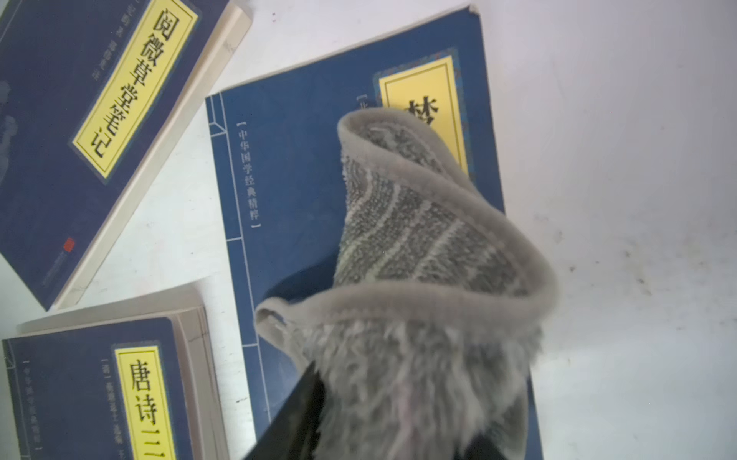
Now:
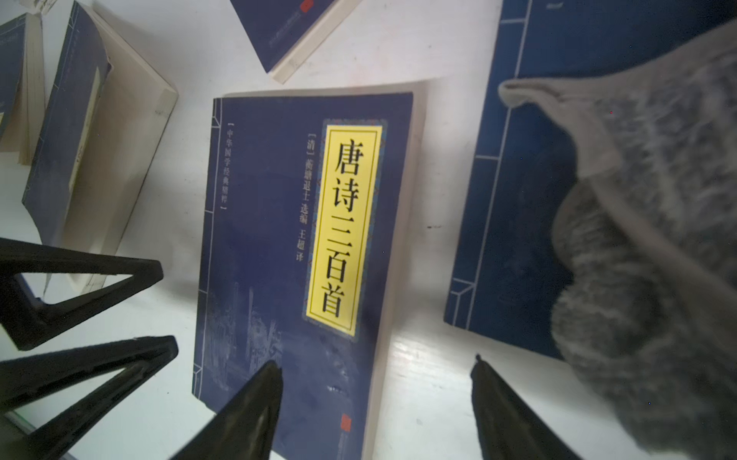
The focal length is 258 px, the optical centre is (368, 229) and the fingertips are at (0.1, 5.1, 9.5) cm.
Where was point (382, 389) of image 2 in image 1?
out of view
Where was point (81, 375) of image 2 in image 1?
out of view
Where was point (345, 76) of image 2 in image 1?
[131, 287]
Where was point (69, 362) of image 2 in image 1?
out of view
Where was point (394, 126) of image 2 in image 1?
[165, 344]
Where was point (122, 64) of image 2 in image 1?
out of view
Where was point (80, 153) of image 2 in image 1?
out of view
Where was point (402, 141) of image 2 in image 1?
[176, 354]
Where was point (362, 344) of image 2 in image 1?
out of view
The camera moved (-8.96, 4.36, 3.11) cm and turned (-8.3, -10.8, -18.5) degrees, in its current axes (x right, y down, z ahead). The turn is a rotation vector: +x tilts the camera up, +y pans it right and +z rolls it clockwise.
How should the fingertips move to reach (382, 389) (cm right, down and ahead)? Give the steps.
In image 1: out of view, so can't triangulate
Depth by eye ≈ 13.7 cm
Right of the camera ≈ 0.8 cm
Down from the camera ≈ 7.9 cm
Offset = (right, down, depth) - fingertips = (0.8, 7.9, 13.7) - (0.1, 5.1, 9.5) = (0.7, 2.8, 4.2) cm
Is that point where the fingertips would close? no
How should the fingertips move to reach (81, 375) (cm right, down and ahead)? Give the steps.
In image 1: out of view, so can't triangulate
Depth by eye ≈ 10.6 cm
Right of the camera ≈ -11.8 cm
Down from the camera ≈ 5.6 cm
Offset = (right, down, depth) - fingertips = (-11.8, 5.6, 10.6) - (0.1, 5.1, 9.5) = (-11.9, 0.5, 1.1) cm
Is that point where the fingertips would close? no
